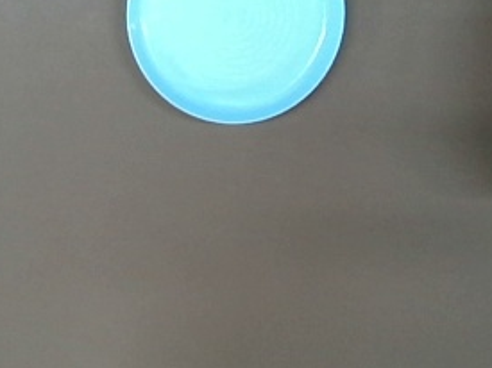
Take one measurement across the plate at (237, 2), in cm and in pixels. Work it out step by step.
Physical size ≈ 18.5 cm
Edges: (127, 13), (344, 13)
Size in the image = 344 − 127 = 217 px
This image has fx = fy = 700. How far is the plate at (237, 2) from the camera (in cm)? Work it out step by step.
Distance = focal length × physical size / size in the image = 700 × 18.5 / 217 = 59.7 cm
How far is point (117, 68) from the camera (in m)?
0.62
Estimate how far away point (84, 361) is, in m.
0.68
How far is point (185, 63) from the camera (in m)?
0.61
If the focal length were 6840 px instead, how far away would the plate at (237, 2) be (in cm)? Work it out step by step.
Distance = focal length × physical size / size in the image = 6840 × 18.5 / 217 = 583.1 cm
